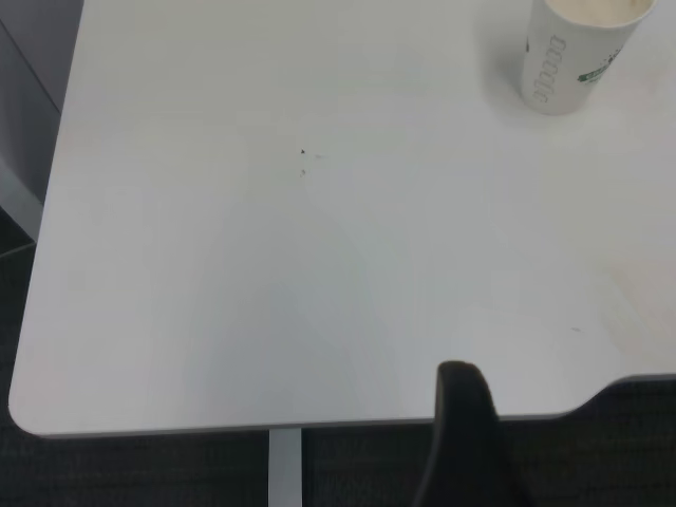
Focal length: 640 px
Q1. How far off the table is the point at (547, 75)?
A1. 2.1 inches

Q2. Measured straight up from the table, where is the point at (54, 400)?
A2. 0.0 inches

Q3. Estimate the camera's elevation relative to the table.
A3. 18.7 inches

